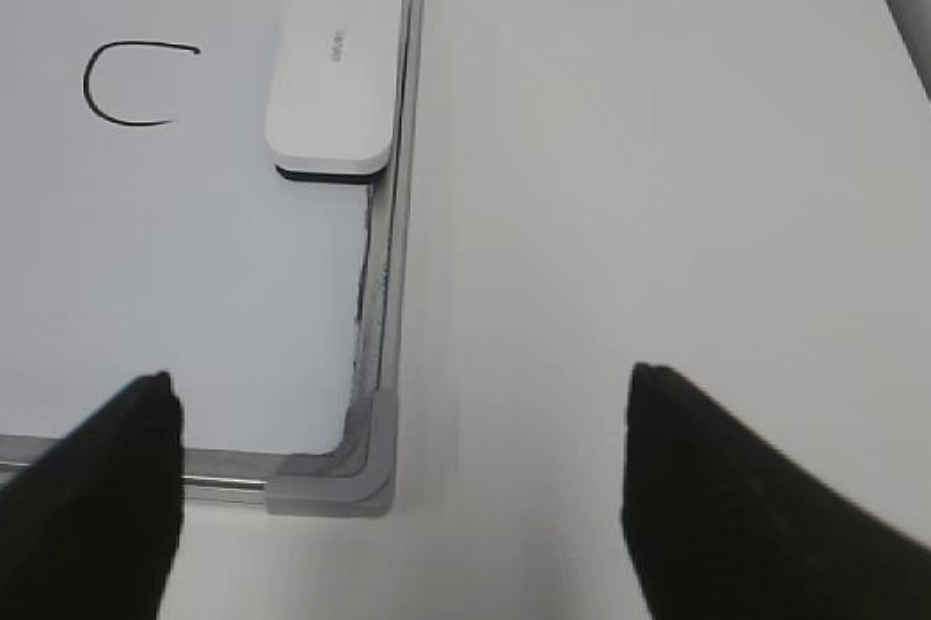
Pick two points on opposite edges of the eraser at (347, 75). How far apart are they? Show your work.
Physical size ≈ 6.2 cm
Edge pixels: (274, 70), (398, 80)
Apparent size = √((398 − 274)² + (80 − 70)²) = 124 px
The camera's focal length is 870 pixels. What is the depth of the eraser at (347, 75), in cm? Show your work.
Distance = focal length × physical size / apparent size = 870 × 6.2 / 124 = 43.5 cm
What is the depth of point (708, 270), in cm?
40.7
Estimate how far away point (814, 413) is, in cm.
36.5
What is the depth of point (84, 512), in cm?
8.5
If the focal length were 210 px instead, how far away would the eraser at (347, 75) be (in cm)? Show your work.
Distance = focal length × physical size / apparent size = 210 × 6.2 / 124 = 10.5 cm
